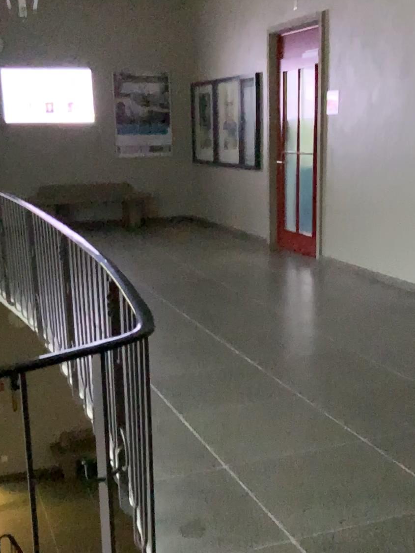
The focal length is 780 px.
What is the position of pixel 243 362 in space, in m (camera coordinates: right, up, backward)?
(0.22, -0.53, -4.72)

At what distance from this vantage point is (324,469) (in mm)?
3256

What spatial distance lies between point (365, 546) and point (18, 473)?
1.37 m

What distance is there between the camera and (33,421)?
1.80 m

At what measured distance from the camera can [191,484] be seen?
10.4 feet

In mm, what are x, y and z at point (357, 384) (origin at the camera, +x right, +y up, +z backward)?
(827, -599, -4267)

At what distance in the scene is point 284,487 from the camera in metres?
3.11

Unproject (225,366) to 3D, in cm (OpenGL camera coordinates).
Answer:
(11, -54, -468)

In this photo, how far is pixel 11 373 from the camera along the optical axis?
68.1 inches

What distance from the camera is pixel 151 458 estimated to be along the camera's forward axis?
329cm

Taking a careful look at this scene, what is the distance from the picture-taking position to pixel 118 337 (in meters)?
2.05

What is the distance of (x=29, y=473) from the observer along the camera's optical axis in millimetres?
1827

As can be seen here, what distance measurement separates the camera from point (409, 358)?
466 cm
